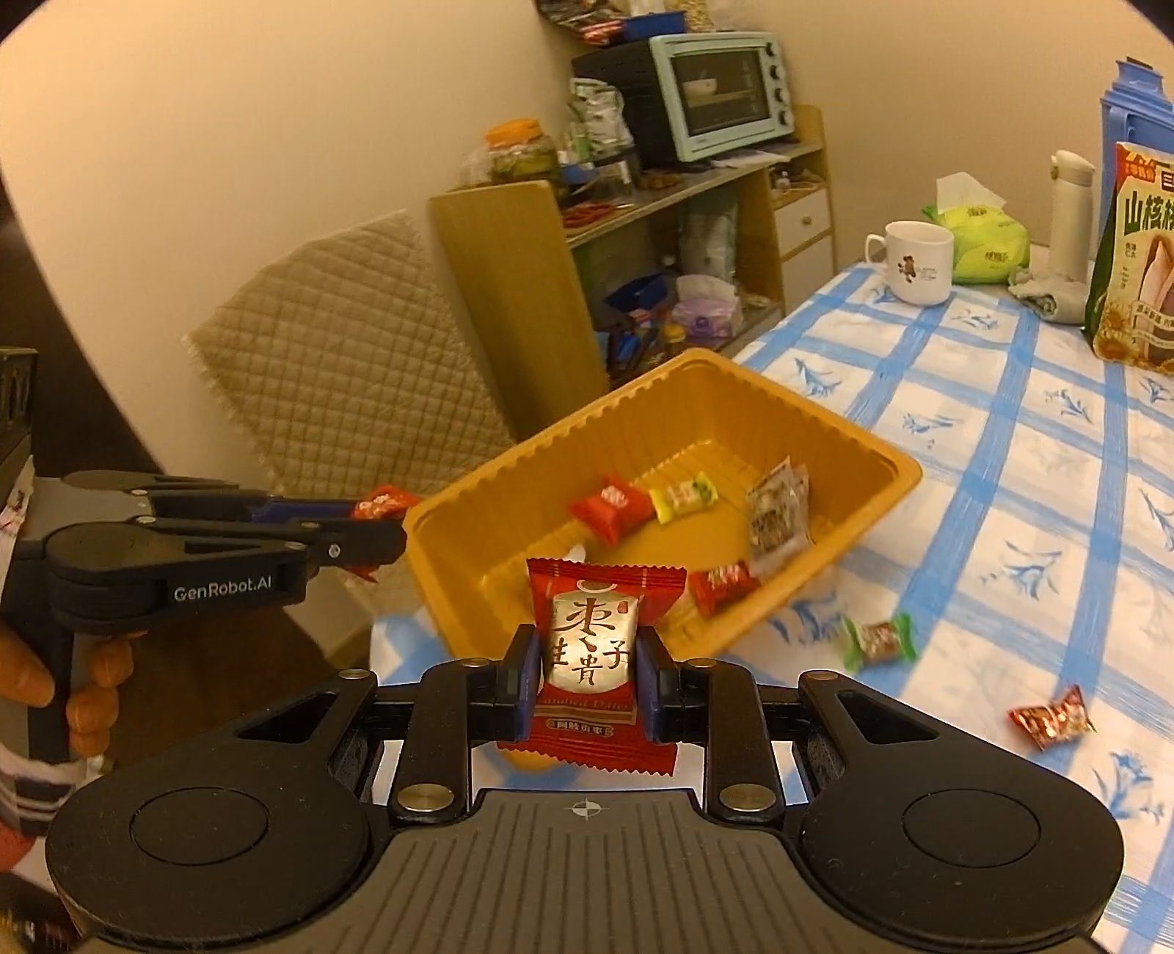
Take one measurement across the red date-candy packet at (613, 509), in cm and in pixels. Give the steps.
Real size ≈ 3.4 cm
Edge pixels: (600, 491), (630, 531)
Size in the image = √((630 - 600)² + (531 - 491)²) = 50 px
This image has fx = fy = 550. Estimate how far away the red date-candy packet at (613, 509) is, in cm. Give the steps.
Depth = focal length × real size / size in the image = 550 × 3.4 / 50 = 37.4 cm
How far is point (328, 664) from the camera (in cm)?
125.8
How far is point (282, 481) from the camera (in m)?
0.806
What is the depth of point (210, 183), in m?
0.680
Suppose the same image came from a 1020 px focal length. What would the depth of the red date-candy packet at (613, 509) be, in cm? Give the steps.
Depth = focal length × real size / size in the image = 1020 × 3.4 / 50 = 69.4 cm
